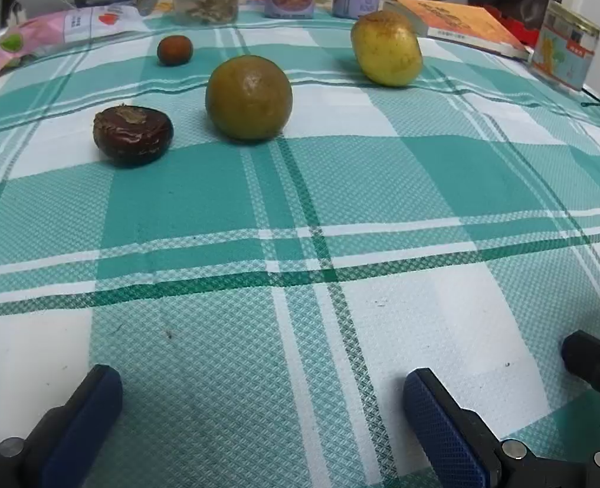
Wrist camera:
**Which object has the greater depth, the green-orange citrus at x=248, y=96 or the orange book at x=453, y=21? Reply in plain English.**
Looks like the orange book.

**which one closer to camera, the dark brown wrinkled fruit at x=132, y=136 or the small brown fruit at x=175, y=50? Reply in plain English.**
The dark brown wrinkled fruit is closest.

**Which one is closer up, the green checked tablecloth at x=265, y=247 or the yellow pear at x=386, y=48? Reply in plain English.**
The green checked tablecloth, it seems.

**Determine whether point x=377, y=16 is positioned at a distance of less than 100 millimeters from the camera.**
no

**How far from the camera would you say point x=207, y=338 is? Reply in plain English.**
Depth: 119 millimeters.

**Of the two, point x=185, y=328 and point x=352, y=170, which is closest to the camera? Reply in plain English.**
Point x=185, y=328 is nearer the lens.

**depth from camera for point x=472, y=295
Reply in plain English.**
143 millimeters.

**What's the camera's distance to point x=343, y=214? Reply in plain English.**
That's 166 millimeters.

